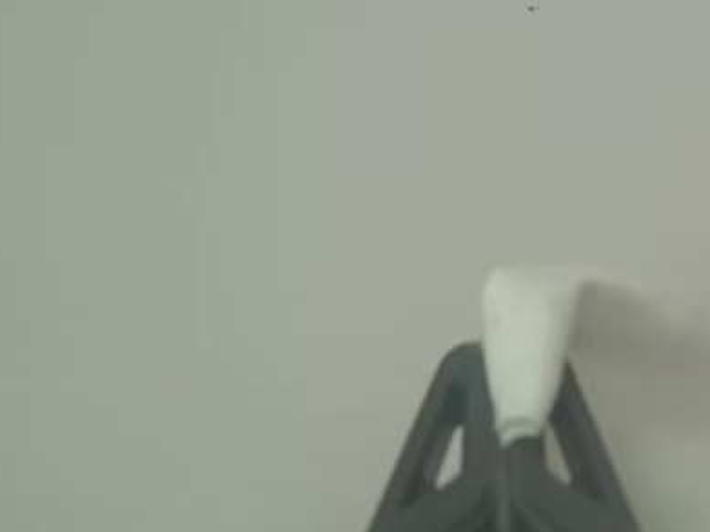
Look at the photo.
Estimate how far from the lens pixel column 122, row 324 is.
Answer:
35.0 centimeters
Less than 50 centimeters from the camera: is that where pixel column 429, row 55 is? True or false?
Answer:
true
Please verify whether the lens is less than 70 centimeters from pixel column 335, row 162. True or false?
Answer:
true
need distance pixel column 104, row 309 to pixel column 289, row 400
Answer:
7.5 centimeters
Please tell me the depth of pixel column 144, row 269 as seen from the camera.
Answer:
34.7 centimeters
Estimate the distance from the camera to pixel column 104, row 309.
Answer:
35.0 centimeters
is the camera less than 20 centimeters away from pixel column 204, row 6
True or false?
Answer:
false
